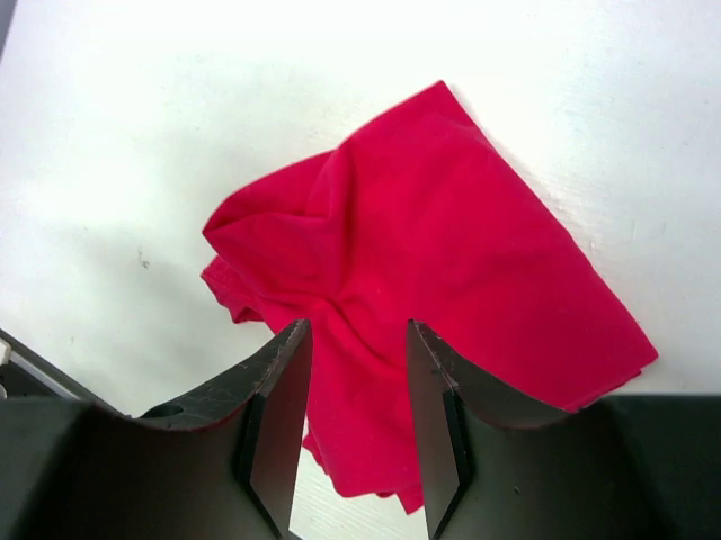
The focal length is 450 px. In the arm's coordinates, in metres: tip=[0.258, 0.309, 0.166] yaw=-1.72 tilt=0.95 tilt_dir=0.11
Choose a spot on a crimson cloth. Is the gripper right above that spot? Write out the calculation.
Crimson cloth: at (403, 224)
Where the gripper would land: (434, 310)
Offset right in the picture ≈ -0.017 m
Offset up in the picture ≈ 0.053 m
Picture right, in the arm's axes = (cos(yaw), sin(yaw)) = (cos(-1.72), sin(-1.72)) = (-0.149, -0.989)
Picture up, in the arm's axes = (-sin(yaw), cos(yaw)) = (0.989, -0.149)
Move = offset right × picture right + offset up × picture up = -0.017 × (-0.149, -0.989) + 0.053 × (0.989, -0.149) = (0.055, 0.009) m
Goal = tip + move = (0.258, 0.309) + (0.055, 0.009) = (0.313, 0.318) m
Distance to move = √(0.055² + 0.009²) = 0.056 m
Lined up (within 0.02 m)? 0.056 ≥ 0.02, so no
